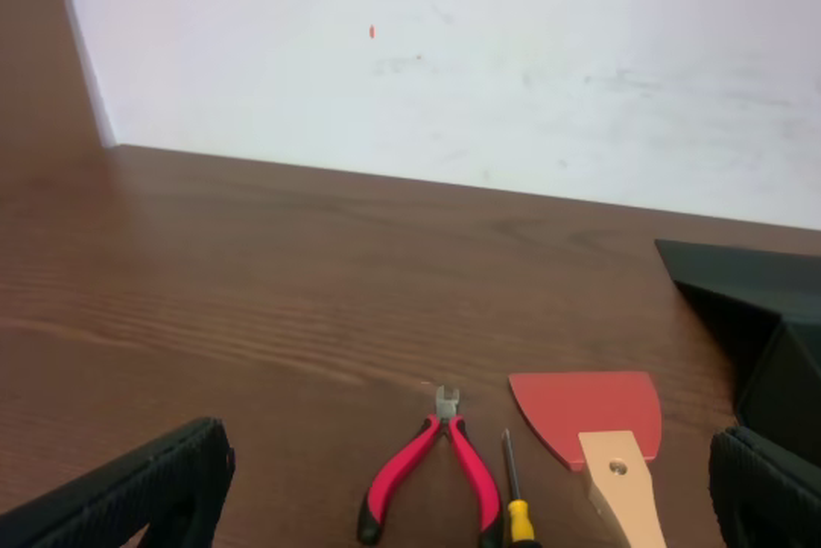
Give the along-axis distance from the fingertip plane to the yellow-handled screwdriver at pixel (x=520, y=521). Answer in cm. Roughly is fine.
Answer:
Estimated 10 centimetres.
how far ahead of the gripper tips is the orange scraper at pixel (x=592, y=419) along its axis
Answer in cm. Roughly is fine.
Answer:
Still 16 centimetres.
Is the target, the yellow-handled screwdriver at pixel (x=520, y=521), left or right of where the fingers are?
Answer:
From what I can see, right.
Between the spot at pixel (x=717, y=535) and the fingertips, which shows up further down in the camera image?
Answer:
The spot at pixel (x=717, y=535) is further down in the camera image.
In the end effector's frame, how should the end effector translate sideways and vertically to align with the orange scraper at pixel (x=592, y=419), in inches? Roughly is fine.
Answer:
Shift 3 inches right and 6 inches down.
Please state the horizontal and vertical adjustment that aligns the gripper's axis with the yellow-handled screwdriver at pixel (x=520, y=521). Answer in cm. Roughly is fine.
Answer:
Go 2 centimetres right and 15 centimetres down.
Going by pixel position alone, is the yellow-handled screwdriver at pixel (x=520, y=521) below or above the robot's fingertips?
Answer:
The yellow-handled screwdriver at pixel (x=520, y=521) appears below the robot's fingertips in the 2D image.
